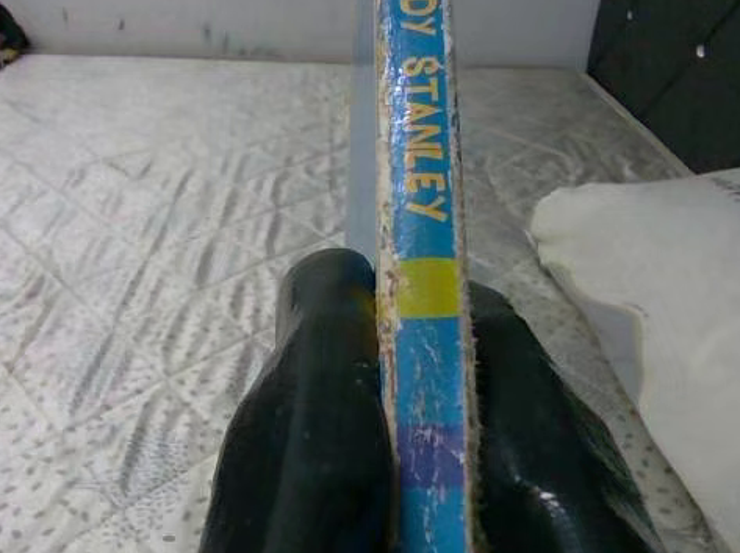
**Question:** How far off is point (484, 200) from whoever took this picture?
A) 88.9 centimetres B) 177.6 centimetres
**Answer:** A)

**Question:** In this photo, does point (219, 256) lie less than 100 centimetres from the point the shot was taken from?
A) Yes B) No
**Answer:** A)

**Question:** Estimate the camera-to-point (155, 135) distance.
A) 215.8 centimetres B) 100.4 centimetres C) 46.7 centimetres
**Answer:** B)

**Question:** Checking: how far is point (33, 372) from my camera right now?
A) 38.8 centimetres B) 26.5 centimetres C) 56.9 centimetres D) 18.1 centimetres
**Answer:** C)

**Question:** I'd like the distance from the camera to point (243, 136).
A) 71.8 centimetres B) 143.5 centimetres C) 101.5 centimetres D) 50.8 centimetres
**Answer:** C)

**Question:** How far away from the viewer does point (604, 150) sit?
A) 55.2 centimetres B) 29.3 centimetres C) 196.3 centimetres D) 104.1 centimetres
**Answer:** D)

